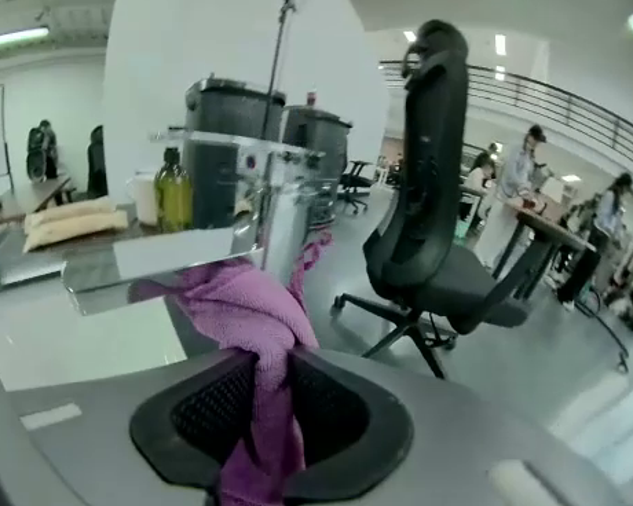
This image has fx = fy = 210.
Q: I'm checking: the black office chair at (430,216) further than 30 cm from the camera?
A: yes
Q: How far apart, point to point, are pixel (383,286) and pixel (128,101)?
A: 120.8 cm
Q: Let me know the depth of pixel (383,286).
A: 67.5 cm
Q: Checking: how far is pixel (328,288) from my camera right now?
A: 125.1 cm
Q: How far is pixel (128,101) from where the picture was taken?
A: 50.4 cm
